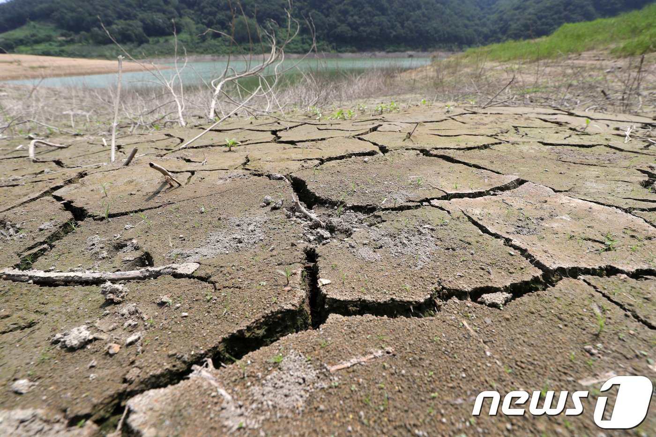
Could you tell me the width of the dead tree branch at pixel 359,360, in millimeters? No need to be exact. Use a full sentence. Answer: The real-world width of the dead tree branch at pixel 359,360 is close to 10mm.
Give the true size of the rock in dirt at pixel 73,338 along its longest axis. Answer in millimeters. No need to be exact. Use a full sentence. Answer: Along its longest axis, the rock in dirt at pixel 73,338 measures 60mm.
Depth estimate for the rock in dirt at pixel 73,338, please. Answer in millimeters. No need to be exact. Use a full sentence. Answer: The estimated depth of the rock in dirt at pixel 73,338 from the camera is 511mm.
So how far is the dead tree branch at pixel 359,360 from the rock in dirt at pixel 73,338, in millimeters? No need to be exact. Use a full sentence. Answer: The real-world distance between the dead tree branch at pixel 359,360 and the rock in dirt at pixel 73,338 is approximately 404mm.
